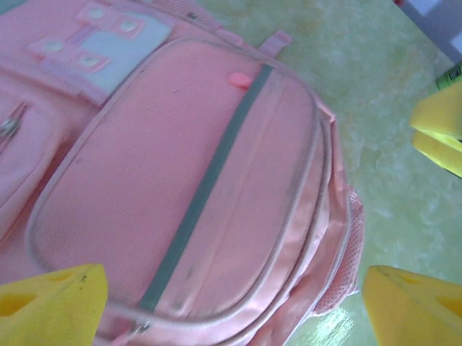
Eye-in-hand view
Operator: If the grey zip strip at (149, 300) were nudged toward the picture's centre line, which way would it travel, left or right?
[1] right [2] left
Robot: [1]
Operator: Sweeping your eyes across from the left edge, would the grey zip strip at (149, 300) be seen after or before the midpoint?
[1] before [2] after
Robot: [1]
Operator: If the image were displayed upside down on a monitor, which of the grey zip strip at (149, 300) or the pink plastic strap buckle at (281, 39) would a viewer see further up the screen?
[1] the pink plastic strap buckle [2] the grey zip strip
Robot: [2]
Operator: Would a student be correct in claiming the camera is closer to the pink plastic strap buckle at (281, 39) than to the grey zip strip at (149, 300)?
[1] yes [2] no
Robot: [2]
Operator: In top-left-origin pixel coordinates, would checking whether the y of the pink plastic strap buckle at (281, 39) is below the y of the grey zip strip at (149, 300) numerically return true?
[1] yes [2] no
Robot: [1]
